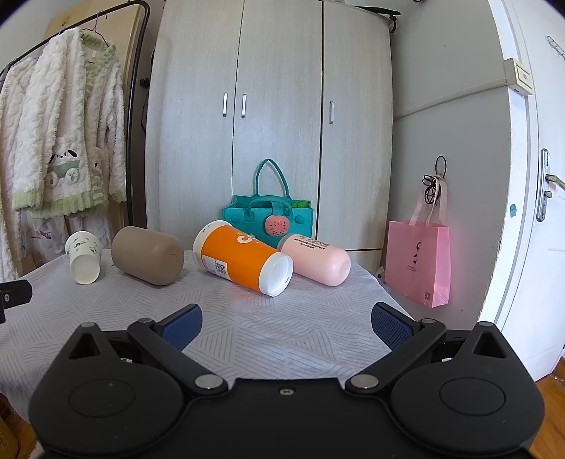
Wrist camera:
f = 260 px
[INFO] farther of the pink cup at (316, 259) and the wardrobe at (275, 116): The wardrobe.
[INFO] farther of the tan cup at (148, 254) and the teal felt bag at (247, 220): The teal felt bag.
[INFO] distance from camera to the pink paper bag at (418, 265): 32 inches.
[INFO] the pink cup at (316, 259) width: 2 inches.
